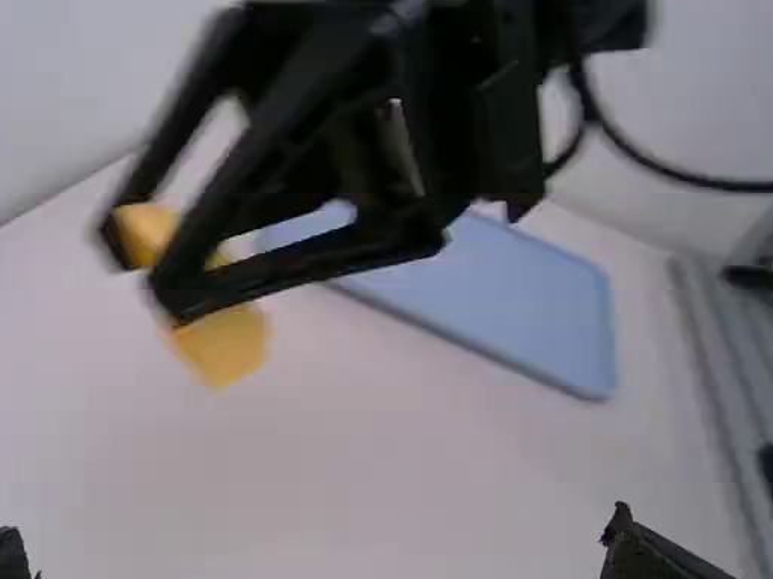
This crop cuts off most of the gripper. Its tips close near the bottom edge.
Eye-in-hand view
the yellow block at (222,344) horizontal side vs hand = left
fingertips to the yellow block at (222,344) along approach axis = 84 mm
